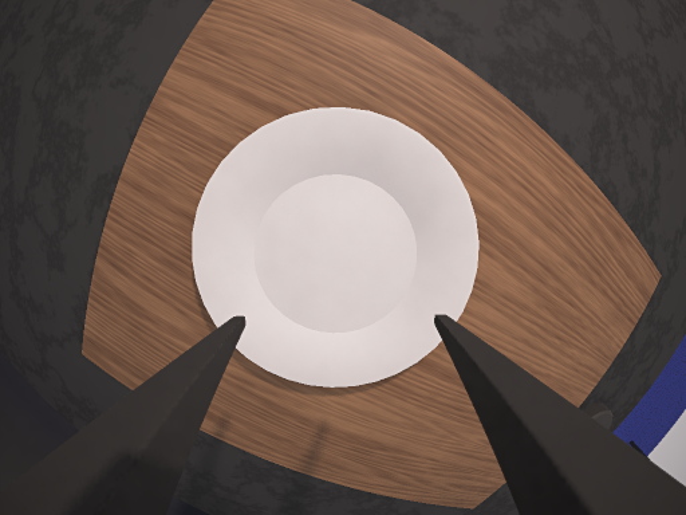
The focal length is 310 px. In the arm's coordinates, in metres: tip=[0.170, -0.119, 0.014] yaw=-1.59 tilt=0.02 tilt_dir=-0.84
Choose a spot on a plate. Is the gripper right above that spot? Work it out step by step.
Plate: at (335, 246)
Spot straight below the gripper: (337, 256)
Offset right in the image ≈ -0.001 m
Offset up in the image ≈ 0.008 m
Image right, in the arm's axes = (cos(yaw), sin(yaw)) = (cos(-1.59), sin(-1.59)) = (-0.019, -1.000)
Image up, in the arm's axes = (-sin(yaw), cos(yaw)) = (1.000, -0.019)
Move = offset right * image right + offset up * image up = -0.001 * (-0.019, -1.000) + 0.008 * (1.000, -0.019) = (0.008, 0.001) m
Goal = tip + move = (0.170, -0.119) + (0.008, 0.001) = (0.178, -0.118) m
Length of the move = sqrt(0.008^2 + 0.001^2) = 0.008 m
Lined up (within 0.02 m)? 0.008 < 0.02, so yes
